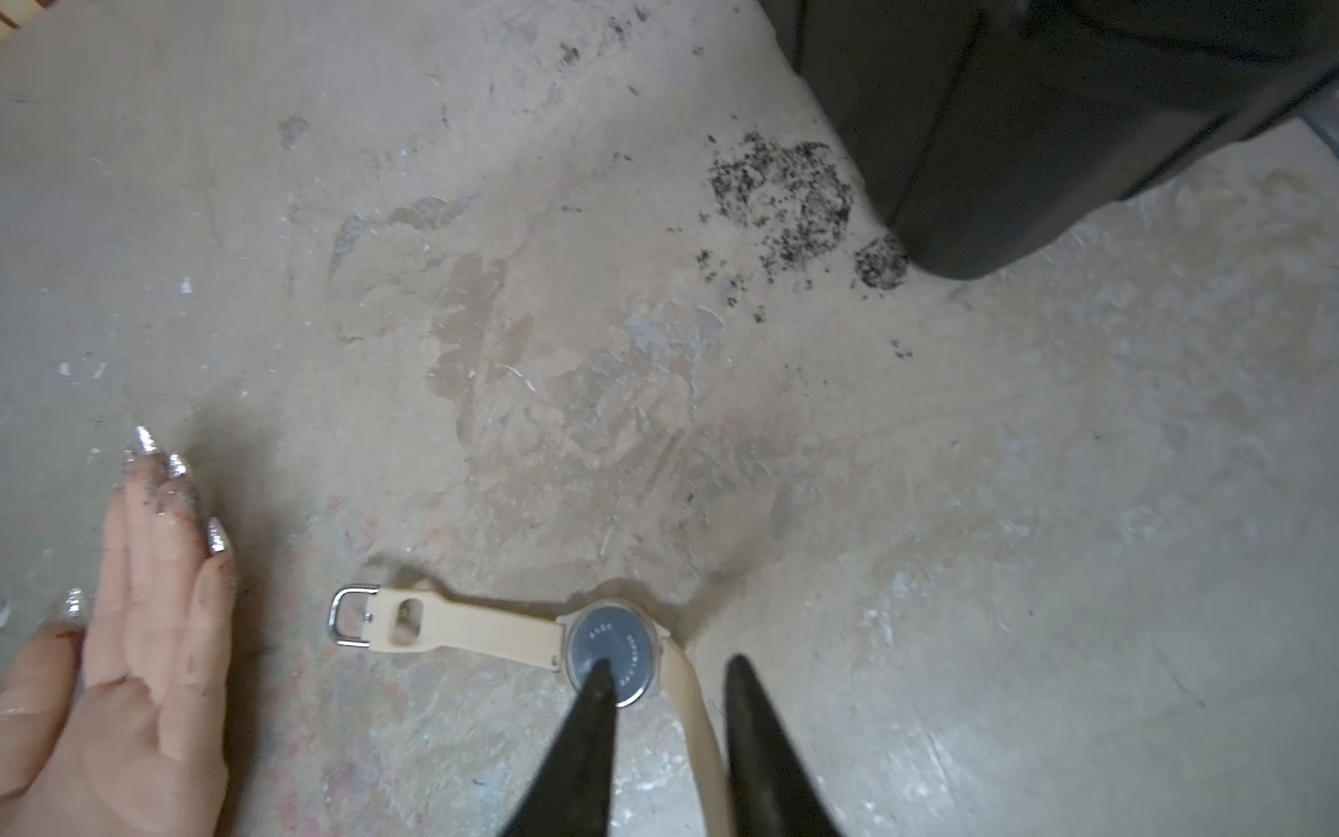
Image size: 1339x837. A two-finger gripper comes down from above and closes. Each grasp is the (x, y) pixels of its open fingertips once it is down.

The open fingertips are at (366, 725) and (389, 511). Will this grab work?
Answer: Yes

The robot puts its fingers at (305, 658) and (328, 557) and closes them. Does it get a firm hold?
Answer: No

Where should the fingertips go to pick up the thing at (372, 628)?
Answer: [[366, 679], [390, 548]]

